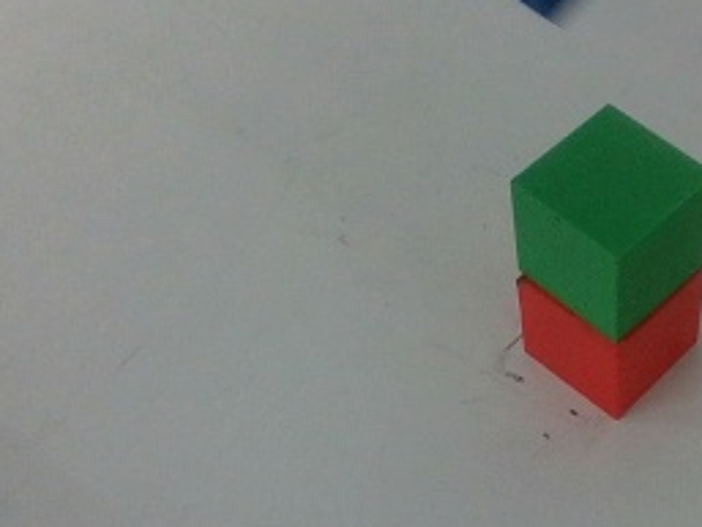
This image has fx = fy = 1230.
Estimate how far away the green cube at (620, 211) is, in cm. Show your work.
Real size ≈ 6.8 cm
Edge pixels: (540, 283), (683, 156)
Size in the image = sqrt((683 - 540)^2 + (283 - 156)^2) = 191 px
Depth = focal length * real size / size in the image = 1230 * 6.8 / 191 = 43.8 cm
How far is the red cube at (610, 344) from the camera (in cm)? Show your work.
Real size ≈ 6.7 cm
Edge pixels: (524, 348), (694, 342)
Size in the image = sqrt((694 - 524)^2 + (348 - 342)^2) = 170 px
Depth = focal length * real size / size in the image = 1230 * 6.7 / 170 = 48.5 cm
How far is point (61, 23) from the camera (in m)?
0.63
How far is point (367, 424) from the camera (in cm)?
48.8
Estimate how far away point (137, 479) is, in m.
0.48
